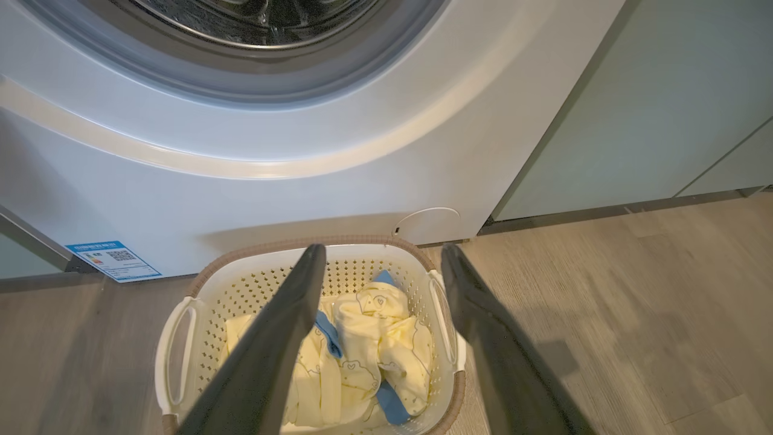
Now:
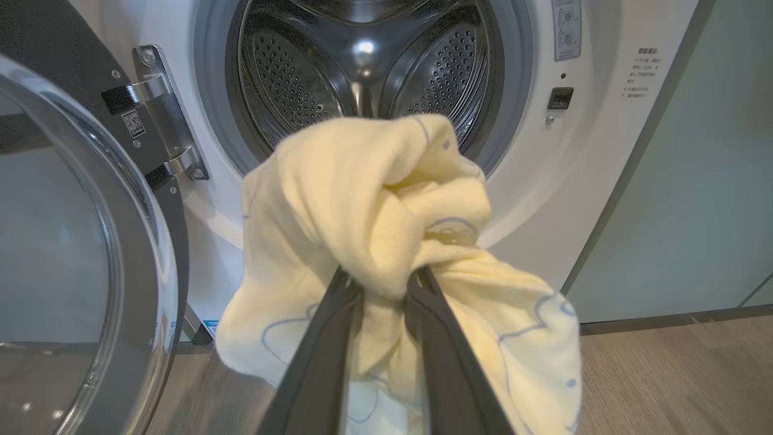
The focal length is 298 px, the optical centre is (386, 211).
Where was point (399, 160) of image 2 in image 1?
moved
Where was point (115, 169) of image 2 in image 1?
out of view
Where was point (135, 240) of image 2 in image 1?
out of view
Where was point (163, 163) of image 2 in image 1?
out of view
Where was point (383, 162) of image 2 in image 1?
moved
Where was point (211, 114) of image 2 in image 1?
out of view
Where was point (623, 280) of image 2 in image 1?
[580, 170]
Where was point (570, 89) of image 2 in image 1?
out of view
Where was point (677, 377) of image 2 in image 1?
[608, 265]
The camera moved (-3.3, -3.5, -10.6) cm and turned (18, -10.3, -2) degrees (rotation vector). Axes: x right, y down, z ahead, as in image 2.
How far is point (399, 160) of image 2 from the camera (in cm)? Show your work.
Same point in image 1: it moved, so can't triangulate
Depth by eye: about 8.5 cm
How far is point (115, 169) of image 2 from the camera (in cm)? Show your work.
Same point in image 1: out of view, so can't triangulate
Depth by eye: about 16.3 cm
